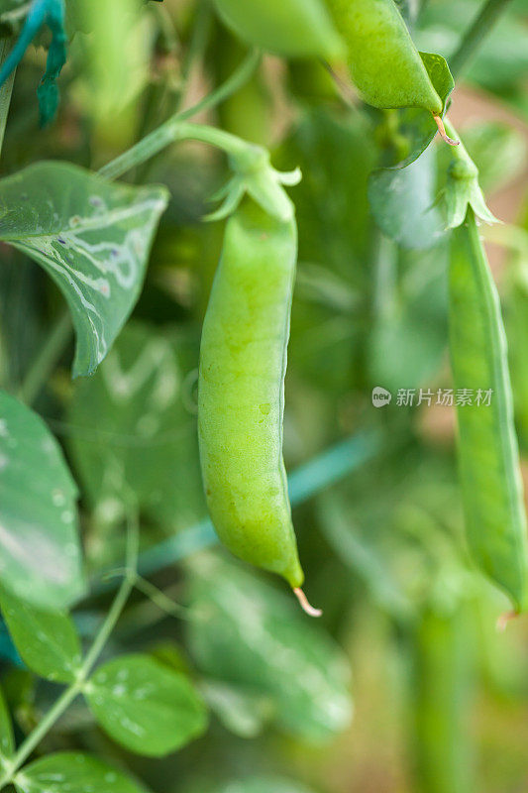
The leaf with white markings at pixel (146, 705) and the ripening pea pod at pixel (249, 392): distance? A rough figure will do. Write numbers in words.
Eight centimetres.
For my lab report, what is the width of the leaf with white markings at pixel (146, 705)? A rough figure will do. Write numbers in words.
Two centimetres.
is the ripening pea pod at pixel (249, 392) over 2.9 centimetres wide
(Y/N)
N.
